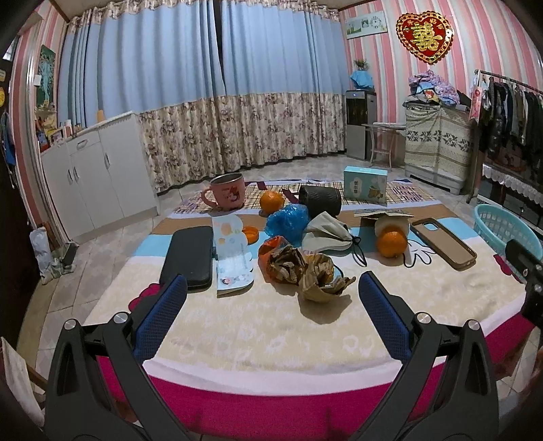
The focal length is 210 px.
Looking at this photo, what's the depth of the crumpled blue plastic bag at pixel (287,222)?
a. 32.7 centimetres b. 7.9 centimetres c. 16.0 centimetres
a. 32.7 centimetres
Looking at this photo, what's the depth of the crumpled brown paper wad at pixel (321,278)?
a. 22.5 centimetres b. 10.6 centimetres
a. 22.5 centimetres
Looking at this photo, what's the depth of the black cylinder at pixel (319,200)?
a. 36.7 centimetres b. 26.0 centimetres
a. 36.7 centimetres
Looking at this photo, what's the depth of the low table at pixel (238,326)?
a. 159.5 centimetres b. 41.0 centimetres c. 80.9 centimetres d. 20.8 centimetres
d. 20.8 centimetres
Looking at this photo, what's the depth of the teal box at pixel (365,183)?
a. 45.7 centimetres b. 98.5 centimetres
a. 45.7 centimetres
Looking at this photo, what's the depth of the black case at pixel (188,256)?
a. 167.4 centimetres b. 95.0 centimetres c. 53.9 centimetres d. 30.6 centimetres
d. 30.6 centimetres
